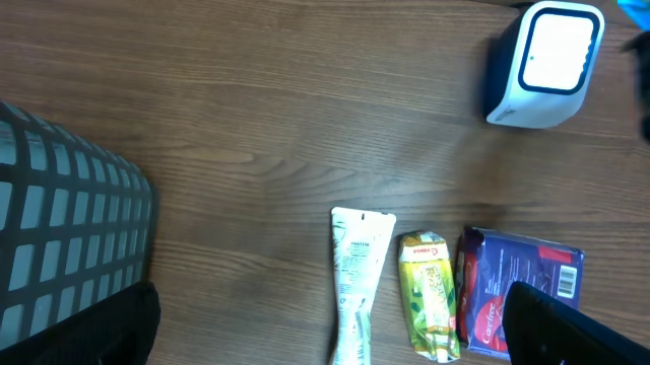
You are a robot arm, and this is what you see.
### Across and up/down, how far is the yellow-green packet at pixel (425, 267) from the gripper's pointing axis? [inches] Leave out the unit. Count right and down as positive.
(4.3, 6.7)

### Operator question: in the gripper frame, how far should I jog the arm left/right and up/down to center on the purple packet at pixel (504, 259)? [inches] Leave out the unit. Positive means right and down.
(7.5, 6.1)

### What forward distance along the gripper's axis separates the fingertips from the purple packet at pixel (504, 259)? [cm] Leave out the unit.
21.0

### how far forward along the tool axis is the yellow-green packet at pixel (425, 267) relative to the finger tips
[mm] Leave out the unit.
217

